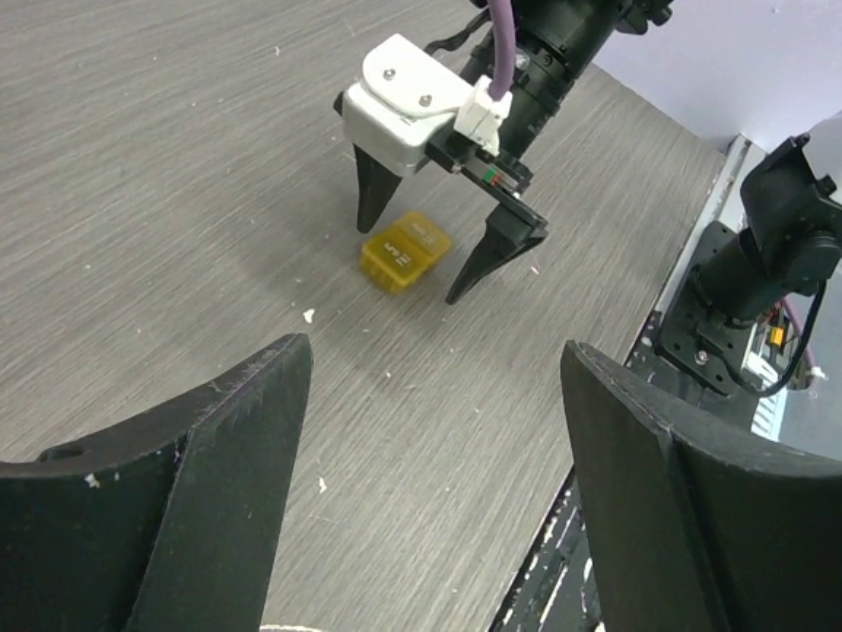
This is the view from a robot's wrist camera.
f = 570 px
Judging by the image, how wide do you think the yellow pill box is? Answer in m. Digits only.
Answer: 0.039
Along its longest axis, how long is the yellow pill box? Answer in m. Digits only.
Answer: 0.060
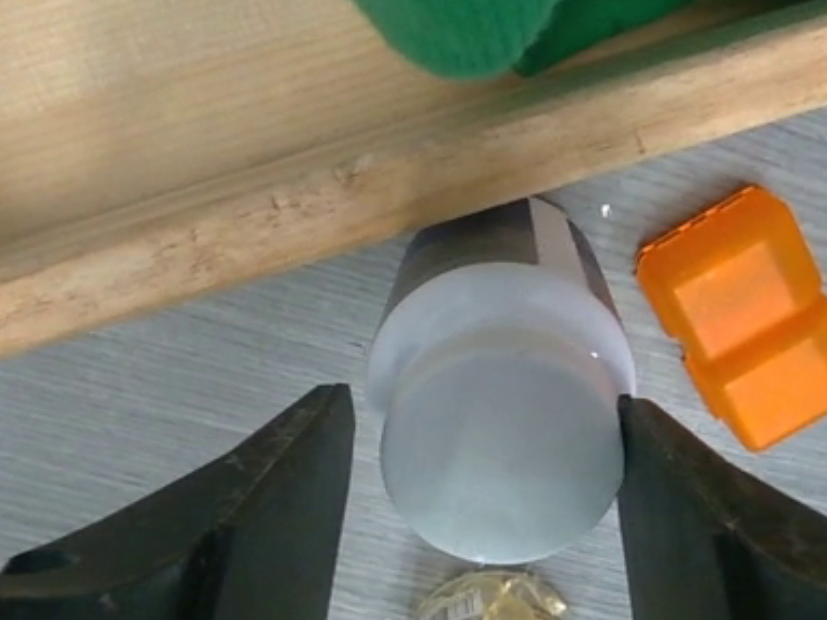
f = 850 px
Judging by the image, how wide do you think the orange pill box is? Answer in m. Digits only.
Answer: 0.037
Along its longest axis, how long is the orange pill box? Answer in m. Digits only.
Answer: 0.058
